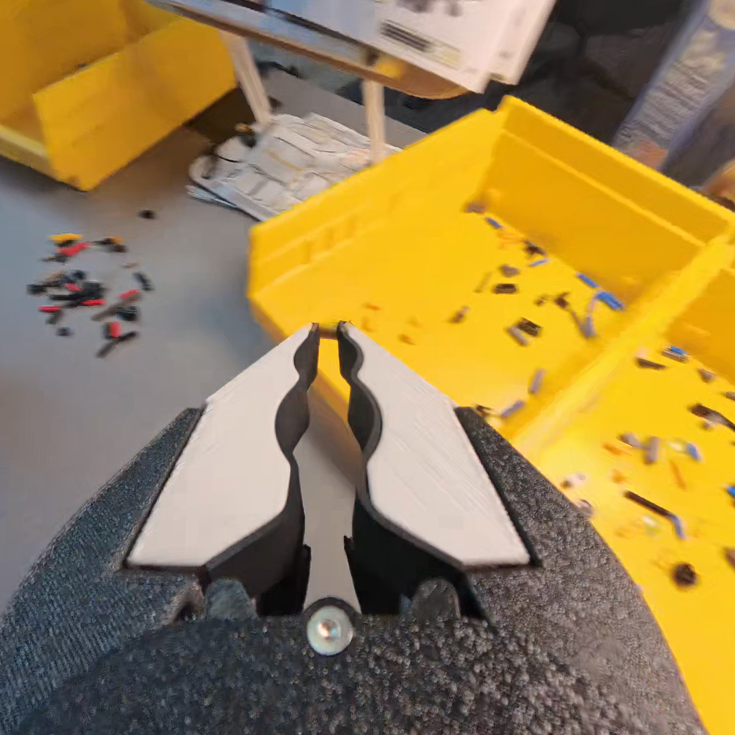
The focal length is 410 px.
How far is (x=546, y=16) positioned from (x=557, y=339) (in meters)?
0.226

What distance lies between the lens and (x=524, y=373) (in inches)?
13.73

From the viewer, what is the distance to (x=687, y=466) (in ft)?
1.045

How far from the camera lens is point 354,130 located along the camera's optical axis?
510 millimetres

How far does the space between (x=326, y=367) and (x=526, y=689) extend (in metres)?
0.241

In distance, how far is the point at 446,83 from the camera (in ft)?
0.908

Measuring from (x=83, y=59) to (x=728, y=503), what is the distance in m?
0.838

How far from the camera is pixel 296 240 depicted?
299 mm

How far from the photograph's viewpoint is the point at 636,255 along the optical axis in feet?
1.205

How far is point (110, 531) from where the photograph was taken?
6.4 cm

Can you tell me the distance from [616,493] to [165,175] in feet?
1.716

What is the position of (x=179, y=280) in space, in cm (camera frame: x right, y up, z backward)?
(-17.8, 8.2, -36.7)

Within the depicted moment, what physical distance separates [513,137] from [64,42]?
0.566 m

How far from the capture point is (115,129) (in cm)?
40.8

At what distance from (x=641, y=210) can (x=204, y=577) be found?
1.343ft

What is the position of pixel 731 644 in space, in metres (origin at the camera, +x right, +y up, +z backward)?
(0.217, -0.166, -0.264)

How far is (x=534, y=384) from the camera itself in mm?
343

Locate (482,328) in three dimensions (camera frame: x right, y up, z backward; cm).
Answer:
(9.9, 3.5, -36.7)
